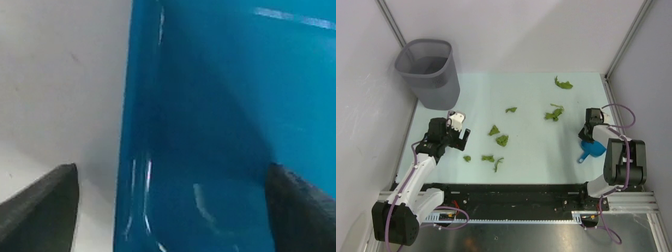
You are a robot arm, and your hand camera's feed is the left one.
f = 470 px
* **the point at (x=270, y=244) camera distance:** 157 millimeters
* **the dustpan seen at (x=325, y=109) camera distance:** 140 millimeters
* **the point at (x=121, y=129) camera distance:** 143 millimeters
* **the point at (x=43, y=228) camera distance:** 115 millimeters
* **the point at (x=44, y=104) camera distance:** 142 millimeters
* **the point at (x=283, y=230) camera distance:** 126 millimeters
